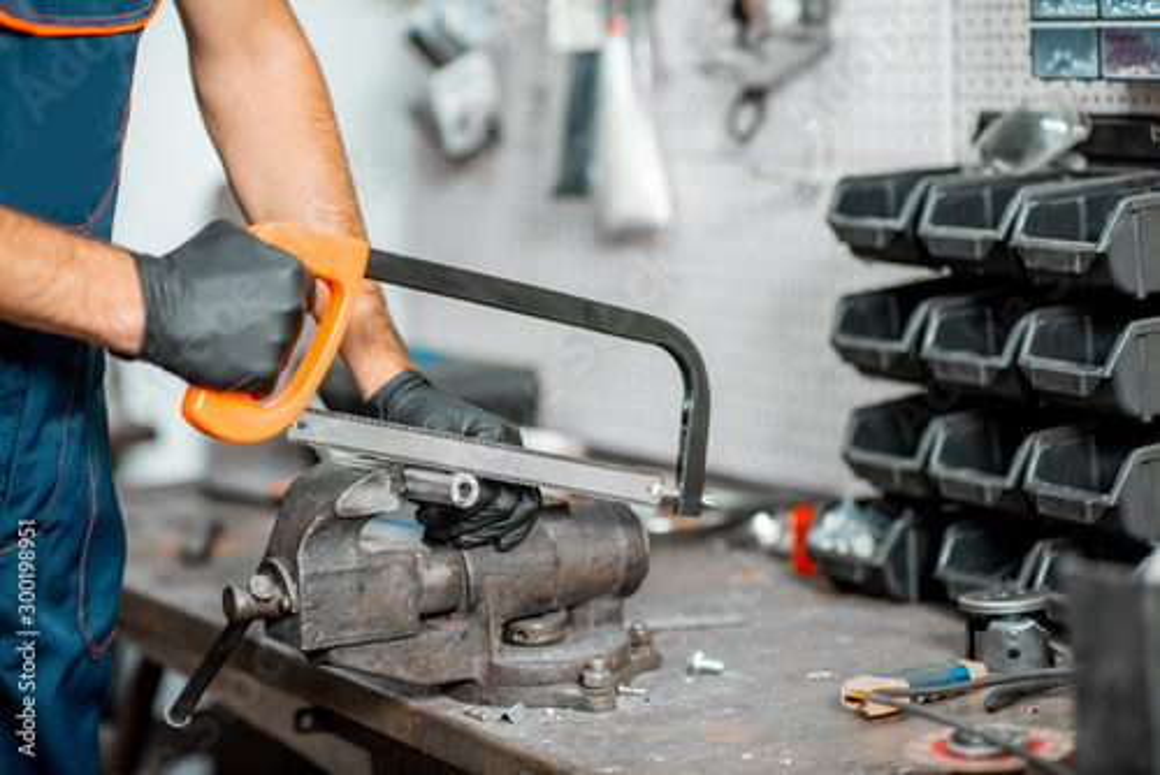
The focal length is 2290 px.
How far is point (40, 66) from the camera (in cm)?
161.5
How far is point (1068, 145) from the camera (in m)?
1.887
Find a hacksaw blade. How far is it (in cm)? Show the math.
Position in the image: (476, 455)
Edges: (291, 428), (676, 493)
Span in pixels = √((676 − 291)² + (493 − 428)²) = 390 px
Real span ≈ 27.8 cm
Depth = focal length × real span / span in pixels = 2290 × 27.8 / 390 = 163.2 cm
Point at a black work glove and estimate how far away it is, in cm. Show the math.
Position in the image: (223, 309)
Edges: (147, 314), (312, 302)
Span in pixels = √((312 − 147)² + (314 − 302)²) = 165 px
Real span ≈ 11.0 cm
Depth = focal length × real span / span in pixels = 2290 × 11.0 / 165 = 152.7 cm
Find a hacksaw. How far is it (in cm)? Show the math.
Position in the image: (435, 446)
Edges: (189, 390), (704, 428)
Span in pixels = √((704 − 189)² + (428 − 390)²) = 516 px
Real span ≈ 36.0 cm
Depth = focal length × real span / span in pixels = 2290 × 36.0 / 516 = 159.8 cm
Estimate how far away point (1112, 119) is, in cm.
186.4
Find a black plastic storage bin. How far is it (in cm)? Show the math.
Position in the image: (977, 221)
Edges: (929, 254), (1089, 175)
Span in pixels = √((1089 − 929)² + (254 − 175)²) = 178 px
Real span ≈ 13.8 cm
Depth = focal length × real span / span in pixels = 2290 × 13.8 / 178 = 177.5 cm
